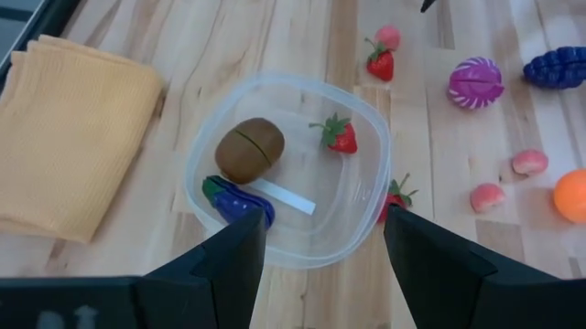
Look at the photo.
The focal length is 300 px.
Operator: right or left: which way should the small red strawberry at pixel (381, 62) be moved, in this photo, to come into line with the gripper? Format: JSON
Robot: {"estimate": "left"}
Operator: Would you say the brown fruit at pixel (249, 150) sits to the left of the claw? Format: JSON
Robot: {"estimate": true}
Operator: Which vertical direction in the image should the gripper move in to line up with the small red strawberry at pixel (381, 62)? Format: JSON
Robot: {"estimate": "up"}
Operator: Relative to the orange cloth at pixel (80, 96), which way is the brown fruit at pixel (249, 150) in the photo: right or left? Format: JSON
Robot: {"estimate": "right"}
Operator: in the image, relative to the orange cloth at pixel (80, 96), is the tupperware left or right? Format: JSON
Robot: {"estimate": "right"}
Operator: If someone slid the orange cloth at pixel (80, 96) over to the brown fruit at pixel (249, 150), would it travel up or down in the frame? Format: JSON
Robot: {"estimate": "down"}
